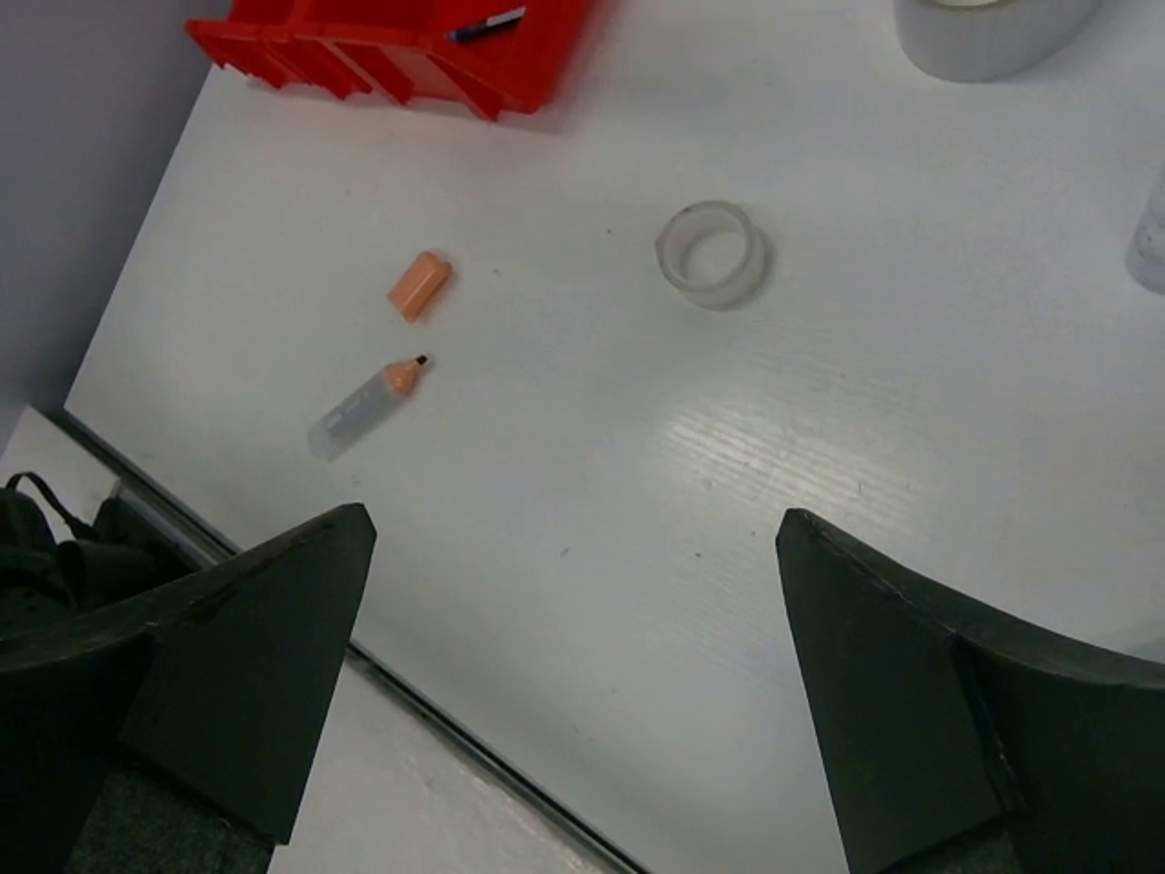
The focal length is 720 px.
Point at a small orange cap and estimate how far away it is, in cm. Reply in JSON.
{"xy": [426, 277], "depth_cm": 44.2}
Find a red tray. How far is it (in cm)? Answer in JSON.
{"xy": [346, 46], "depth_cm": 45.0}
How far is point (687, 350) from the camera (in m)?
0.36
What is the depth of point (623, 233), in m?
0.40
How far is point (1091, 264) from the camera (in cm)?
28.6
